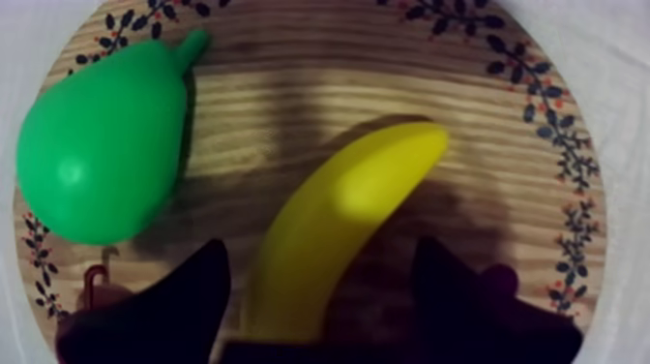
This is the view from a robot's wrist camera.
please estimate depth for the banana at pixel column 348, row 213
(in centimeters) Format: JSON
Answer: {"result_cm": 11.7}
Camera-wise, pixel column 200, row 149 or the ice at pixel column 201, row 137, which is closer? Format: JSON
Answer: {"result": null}
